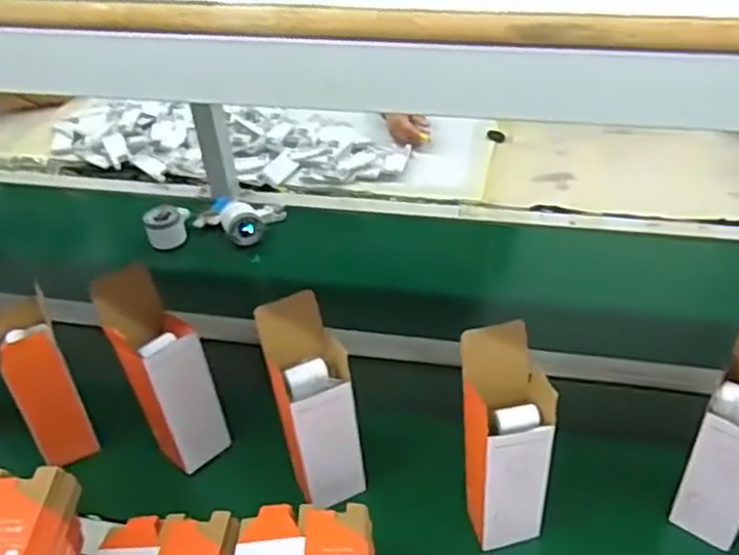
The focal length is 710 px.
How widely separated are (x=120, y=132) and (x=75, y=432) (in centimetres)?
87.4

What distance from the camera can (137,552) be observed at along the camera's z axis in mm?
630

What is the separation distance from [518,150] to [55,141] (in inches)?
38.47

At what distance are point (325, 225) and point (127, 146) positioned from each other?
0.426 metres

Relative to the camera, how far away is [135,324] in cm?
78.0

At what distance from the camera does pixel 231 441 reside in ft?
2.831

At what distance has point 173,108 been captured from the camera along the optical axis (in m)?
1.624

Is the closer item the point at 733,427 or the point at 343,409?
the point at 733,427

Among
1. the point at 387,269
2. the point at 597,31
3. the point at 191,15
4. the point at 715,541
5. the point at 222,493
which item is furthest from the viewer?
the point at 387,269

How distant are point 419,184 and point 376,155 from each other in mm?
105

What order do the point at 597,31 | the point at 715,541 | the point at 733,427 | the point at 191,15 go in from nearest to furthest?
the point at 597,31 → the point at 191,15 → the point at 733,427 → the point at 715,541

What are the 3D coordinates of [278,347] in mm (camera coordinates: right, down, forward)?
(-87, 69, 694)

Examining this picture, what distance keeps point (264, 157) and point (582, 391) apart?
2.789 ft

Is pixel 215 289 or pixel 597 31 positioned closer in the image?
pixel 597 31

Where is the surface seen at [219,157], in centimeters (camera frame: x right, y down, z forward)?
(-26.4, -21.3, 130.8)

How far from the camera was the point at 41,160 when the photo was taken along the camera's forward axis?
1558 millimetres

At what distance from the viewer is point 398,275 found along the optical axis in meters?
1.691

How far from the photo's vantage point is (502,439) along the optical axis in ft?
2.052

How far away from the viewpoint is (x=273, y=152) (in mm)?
1426

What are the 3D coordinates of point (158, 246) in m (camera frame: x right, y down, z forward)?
(-0.354, -0.050, 1.236)

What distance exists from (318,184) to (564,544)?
0.815m

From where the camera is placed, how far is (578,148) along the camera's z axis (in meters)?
1.381
